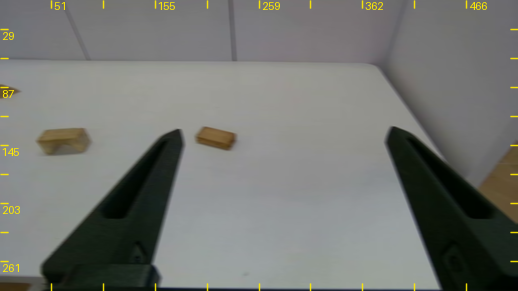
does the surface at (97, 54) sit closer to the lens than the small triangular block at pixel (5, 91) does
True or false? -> false
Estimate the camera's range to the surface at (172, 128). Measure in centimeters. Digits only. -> 44.4
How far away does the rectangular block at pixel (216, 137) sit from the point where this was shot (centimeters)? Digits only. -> 40.1
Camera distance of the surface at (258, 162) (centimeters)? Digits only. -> 38.1
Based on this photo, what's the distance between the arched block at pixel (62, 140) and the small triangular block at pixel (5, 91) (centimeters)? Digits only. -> 31.7
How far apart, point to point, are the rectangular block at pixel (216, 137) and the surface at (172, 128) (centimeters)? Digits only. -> 9.2
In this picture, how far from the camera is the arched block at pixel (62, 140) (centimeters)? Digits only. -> 38.4
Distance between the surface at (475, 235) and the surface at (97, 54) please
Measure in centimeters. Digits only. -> 79.7
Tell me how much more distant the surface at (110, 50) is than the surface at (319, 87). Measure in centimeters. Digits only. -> 9.4
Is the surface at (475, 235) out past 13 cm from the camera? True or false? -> false
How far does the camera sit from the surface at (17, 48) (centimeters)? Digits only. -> 66.5
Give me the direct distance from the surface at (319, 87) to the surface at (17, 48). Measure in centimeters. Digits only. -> 75.1
